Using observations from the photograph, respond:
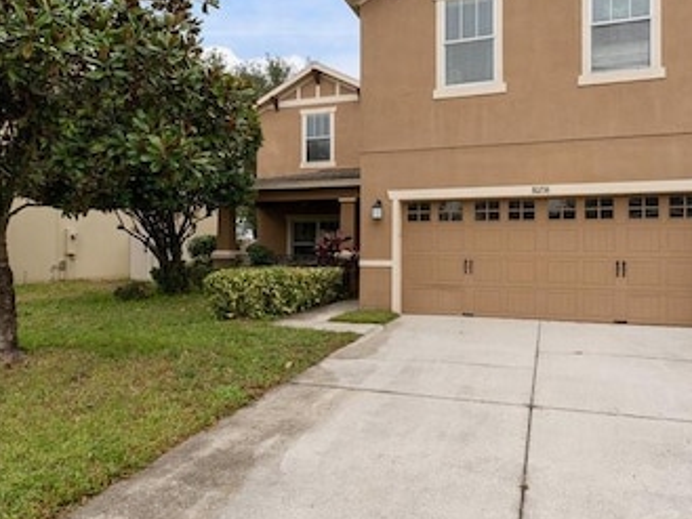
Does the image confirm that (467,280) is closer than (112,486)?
No

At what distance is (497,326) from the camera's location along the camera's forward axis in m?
9.22

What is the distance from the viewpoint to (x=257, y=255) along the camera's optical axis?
1574 cm

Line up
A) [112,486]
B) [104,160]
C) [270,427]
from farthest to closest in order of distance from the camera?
[104,160] > [270,427] > [112,486]

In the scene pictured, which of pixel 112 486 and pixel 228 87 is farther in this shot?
pixel 228 87

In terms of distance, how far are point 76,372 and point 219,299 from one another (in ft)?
12.8

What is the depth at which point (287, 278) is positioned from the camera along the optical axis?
10736 mm

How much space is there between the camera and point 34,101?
5959 mm

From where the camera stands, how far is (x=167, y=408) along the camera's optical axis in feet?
17.2

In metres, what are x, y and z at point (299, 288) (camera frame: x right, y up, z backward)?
(-0.86, -0.55, -10.90)

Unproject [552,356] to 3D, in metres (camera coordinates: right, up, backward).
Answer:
(2.62, -1.22, -7.15)

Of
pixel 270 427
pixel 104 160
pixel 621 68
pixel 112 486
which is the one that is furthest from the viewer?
pixel 621 68

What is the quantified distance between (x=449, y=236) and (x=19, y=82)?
7173 mm

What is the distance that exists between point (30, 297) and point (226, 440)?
12839 mm

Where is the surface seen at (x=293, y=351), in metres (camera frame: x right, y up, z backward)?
(-0.67, -1.19, -7.41)

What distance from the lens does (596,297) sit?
372 inches

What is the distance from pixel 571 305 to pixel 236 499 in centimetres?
756

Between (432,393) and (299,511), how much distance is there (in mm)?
2567

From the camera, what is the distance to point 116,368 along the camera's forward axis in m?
6.70

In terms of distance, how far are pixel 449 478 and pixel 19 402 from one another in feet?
13.7

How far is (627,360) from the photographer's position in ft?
22.7

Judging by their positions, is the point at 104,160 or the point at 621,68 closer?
the point at 104,160

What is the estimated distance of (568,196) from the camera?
9.54m
